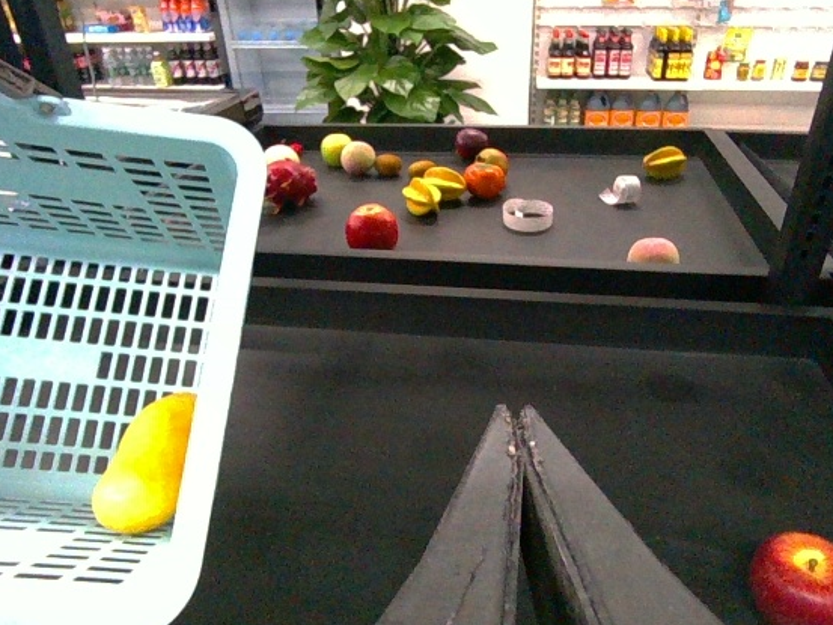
forward end effector travel left to the mango at <137, 490> = 187 millimetres.
L/R offset from the jaws to the mango at <137, 490> = Left by 209 millimetres.
